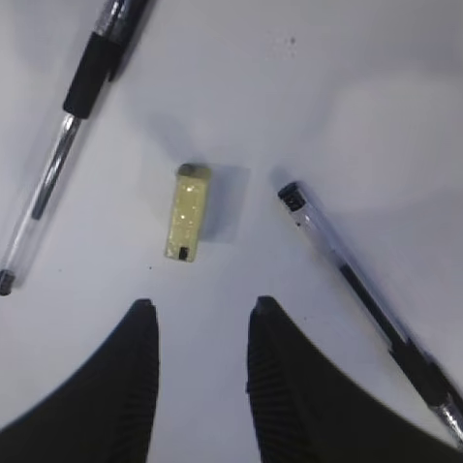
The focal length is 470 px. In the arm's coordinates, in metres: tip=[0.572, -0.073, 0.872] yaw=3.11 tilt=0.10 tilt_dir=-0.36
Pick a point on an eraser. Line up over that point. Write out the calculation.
Eraser: pixel (186, 226)
Spot straight below the gripper: (214, 204)
Gap right in the image ≈ -0.009 m
Gap up in the image ≈ 0.000 m
Image right, in the arm's axes = (cos(yaw), sin(yaw)) = (cos(3.11), sin(3.11)) = (-1.000, 0.032)
Image up, in the arm's axes = (-sin(yaw), cos(yaw)) = (-0.032, -1.000)
Move = gap right · image right + gap up · image up = -0.009 · (-1.000, 0.032) + 0.000 · (-0.032, -1.000) = (0.009, 0.000) m
New position = tip + move = (0.572, -0.073) + (0.009, 0.000) = (0.581, -0.073) m
Length of the move = √(0.009² + 0.000²) = 0.009 m
Lined up to begin with (within 0.02 m)? 0.009 < 0.02, so yes
